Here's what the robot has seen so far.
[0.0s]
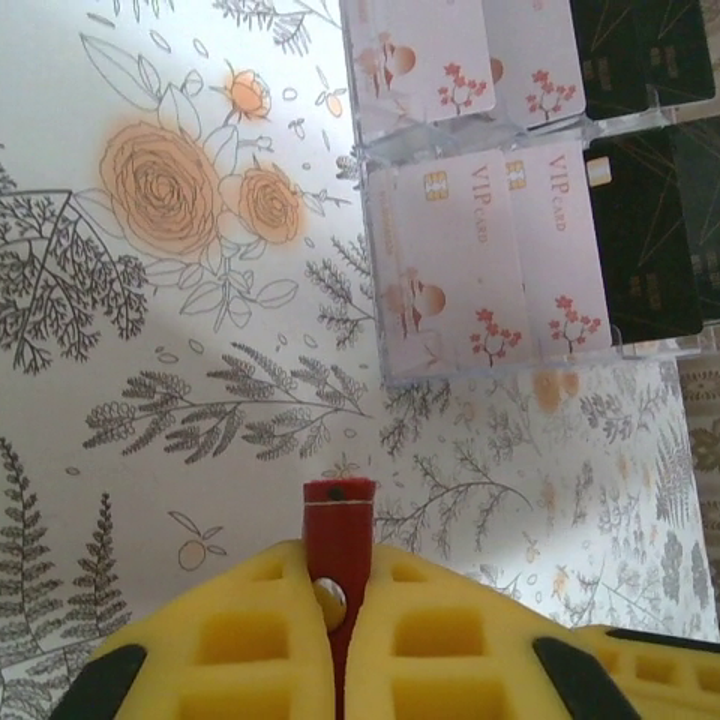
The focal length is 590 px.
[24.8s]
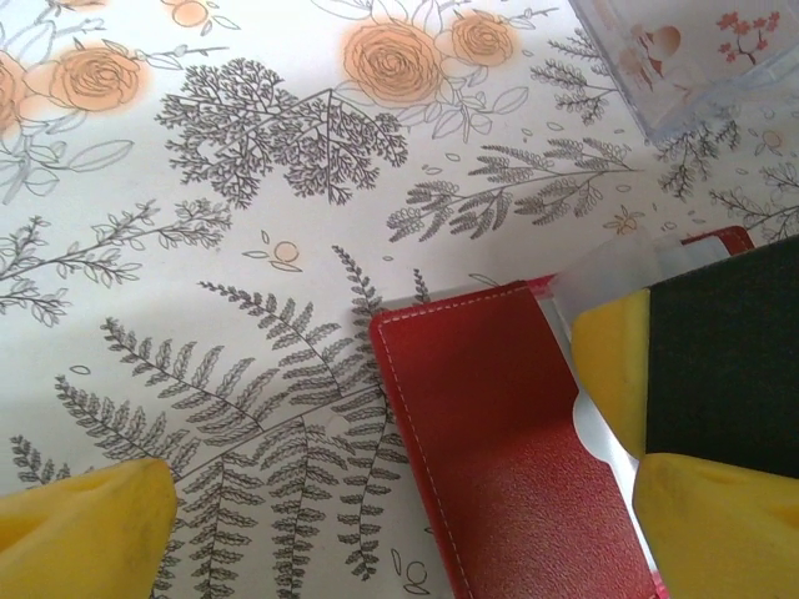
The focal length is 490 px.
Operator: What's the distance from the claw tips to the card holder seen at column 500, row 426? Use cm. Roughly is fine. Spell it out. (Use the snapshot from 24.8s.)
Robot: six centimetres
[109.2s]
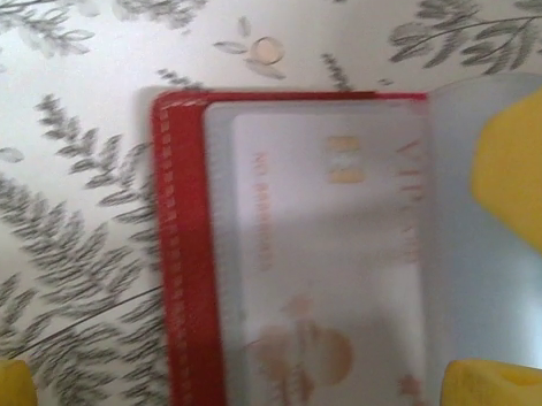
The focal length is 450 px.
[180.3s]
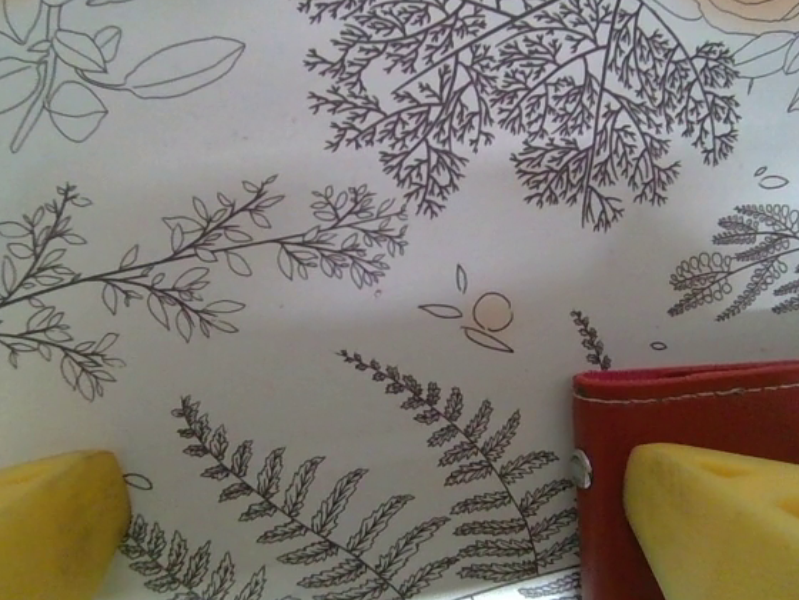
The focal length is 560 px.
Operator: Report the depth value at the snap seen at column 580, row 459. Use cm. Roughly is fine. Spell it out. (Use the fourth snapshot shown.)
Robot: ten centimetres
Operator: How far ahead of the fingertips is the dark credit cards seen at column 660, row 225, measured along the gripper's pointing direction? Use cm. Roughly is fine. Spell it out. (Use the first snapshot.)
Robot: seventeen centimetres
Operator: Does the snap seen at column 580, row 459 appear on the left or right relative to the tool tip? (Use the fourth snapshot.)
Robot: right
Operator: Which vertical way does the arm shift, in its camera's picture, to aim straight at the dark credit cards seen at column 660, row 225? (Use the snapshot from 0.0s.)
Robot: up
